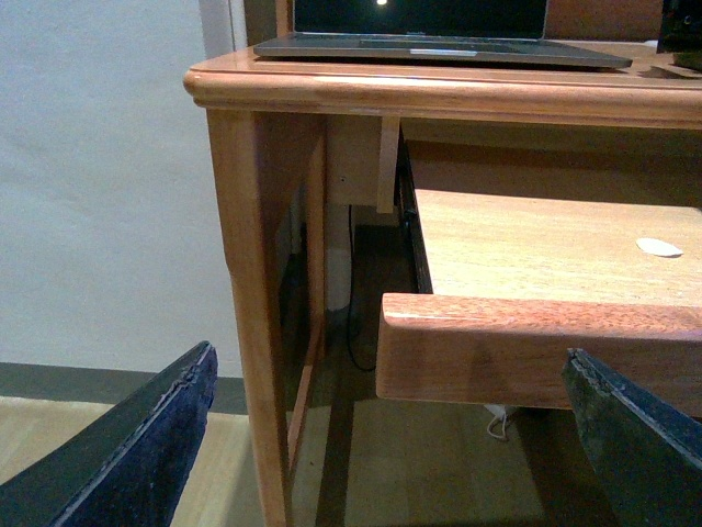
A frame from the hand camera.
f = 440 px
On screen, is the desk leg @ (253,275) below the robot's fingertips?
No
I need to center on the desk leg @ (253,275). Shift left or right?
Left
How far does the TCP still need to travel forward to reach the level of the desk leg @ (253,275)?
0.261 metres
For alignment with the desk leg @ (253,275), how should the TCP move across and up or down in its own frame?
0.095 metres left, 0.131 metres down
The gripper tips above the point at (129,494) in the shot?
Yes
